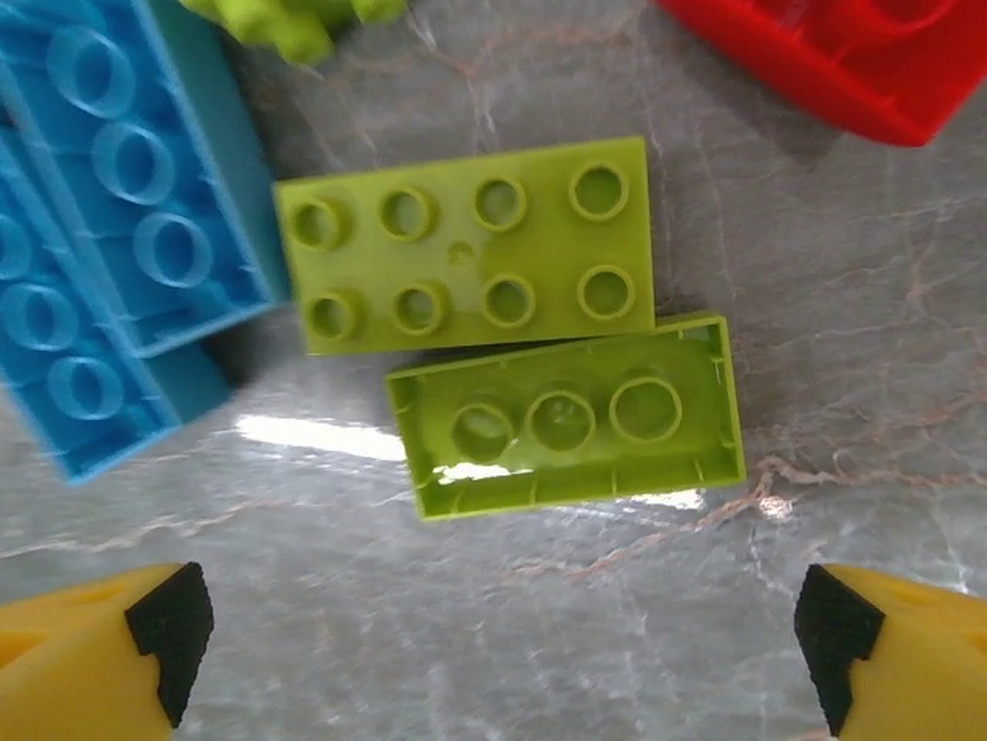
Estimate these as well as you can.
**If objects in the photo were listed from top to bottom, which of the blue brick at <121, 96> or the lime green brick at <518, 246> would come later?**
the lime green brick

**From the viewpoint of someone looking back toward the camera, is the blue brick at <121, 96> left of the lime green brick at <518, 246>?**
no

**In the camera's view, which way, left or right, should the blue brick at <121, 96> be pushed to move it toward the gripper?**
right

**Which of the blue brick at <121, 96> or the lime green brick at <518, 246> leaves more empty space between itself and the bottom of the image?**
the blue brick

